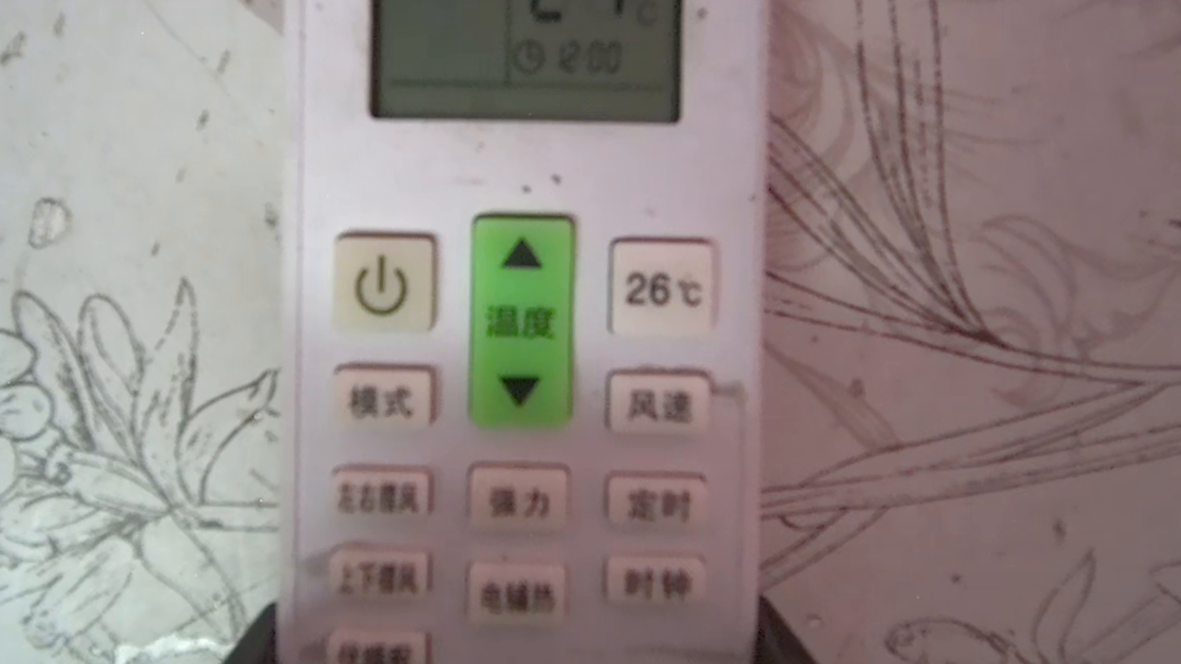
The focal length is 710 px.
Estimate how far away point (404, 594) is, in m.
0.079
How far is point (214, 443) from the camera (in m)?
0.098
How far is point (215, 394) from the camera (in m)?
0.098
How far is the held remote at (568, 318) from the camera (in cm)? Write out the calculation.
True size ≈ 5.2 cm
Opposite edges: (290, 314), (760, 321)
Size in the image = sqrt((760 - 290)^2 + (321 - 314)^2) = 470 px
Depth = focal length * true size / size in the image = 710 * 5.2 / 470 = 7.9 cm
